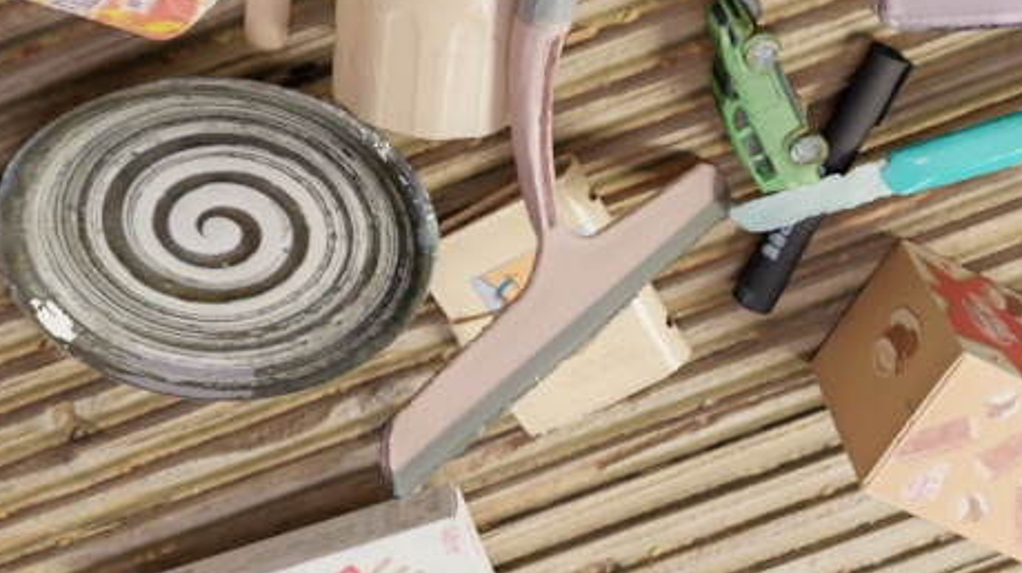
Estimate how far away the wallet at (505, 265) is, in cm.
87.9
